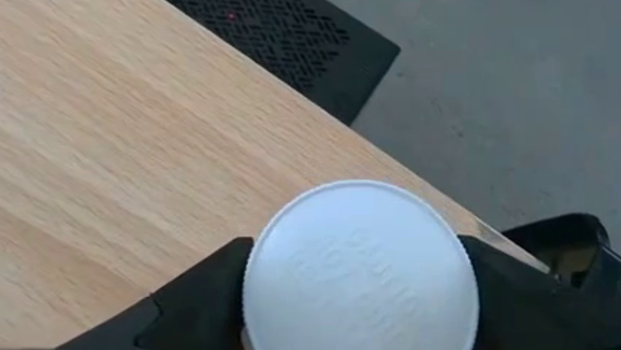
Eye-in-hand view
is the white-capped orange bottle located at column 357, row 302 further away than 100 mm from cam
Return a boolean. false
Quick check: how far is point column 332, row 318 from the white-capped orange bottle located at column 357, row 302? roughly 0.5 cm
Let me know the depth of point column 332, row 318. roughly 8.1 cm
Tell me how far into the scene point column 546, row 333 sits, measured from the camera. roughly 6.9 cm
